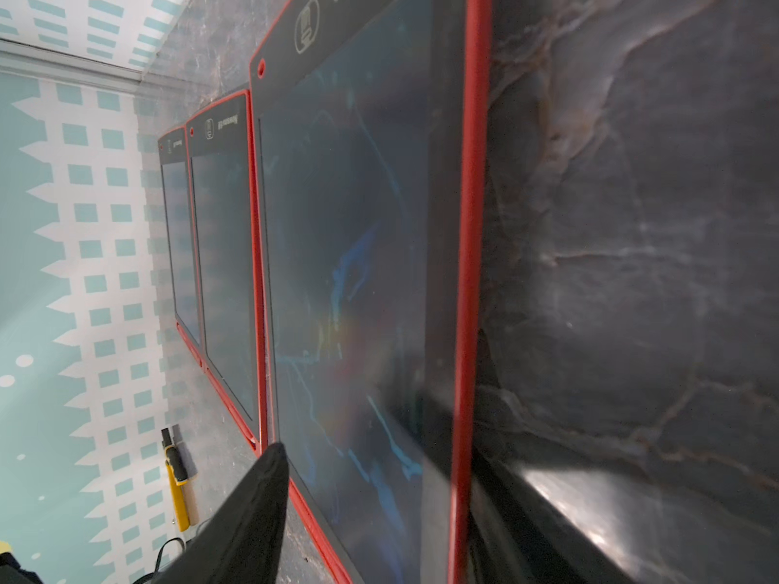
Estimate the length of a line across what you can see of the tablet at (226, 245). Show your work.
True size ≈ 22.1 cm
Edge pixels: (216, 102), (241, 429)
Size in the image = √((241 - 216)² + (429 - 102)²) = 328 px
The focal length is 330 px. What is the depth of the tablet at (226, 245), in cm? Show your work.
Depth = focal length · true size / size in the image = 330 · 22.1 / 328 = 22.2 cm
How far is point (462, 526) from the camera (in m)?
0.087
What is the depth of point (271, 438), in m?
0.211
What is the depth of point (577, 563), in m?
0.075
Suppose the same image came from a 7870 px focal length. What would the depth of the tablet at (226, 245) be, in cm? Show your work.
Depth = focal length · true size / size in the image = 7870 · 22.1 / 328 = 530.3 cm
